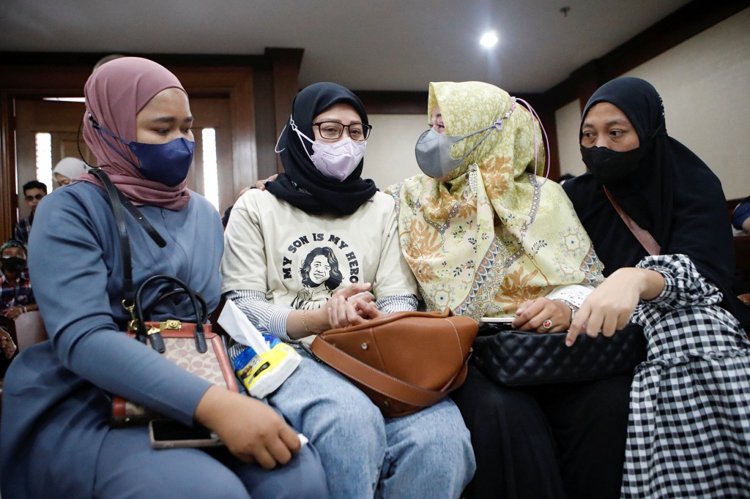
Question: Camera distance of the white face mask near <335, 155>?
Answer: The white face mask near <335, 155> sits about 58.3 inches away.

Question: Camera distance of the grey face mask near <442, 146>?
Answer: The grey face mask near <442, 146> sits about 61.0 inches away.

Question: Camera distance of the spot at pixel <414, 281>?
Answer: The spot at pixel <414, 281> sits about 60.2 inches away.

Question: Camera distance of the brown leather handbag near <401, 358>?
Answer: The brown leather handbag near <401, 358> sits about 46.0 inches away.

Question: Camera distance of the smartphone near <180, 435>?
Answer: The smartphone near <180, 435> sits about 40.3 inches away.

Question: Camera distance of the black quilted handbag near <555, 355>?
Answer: The black quilted handbag near <555, 355> sits about 48.8 inches away.

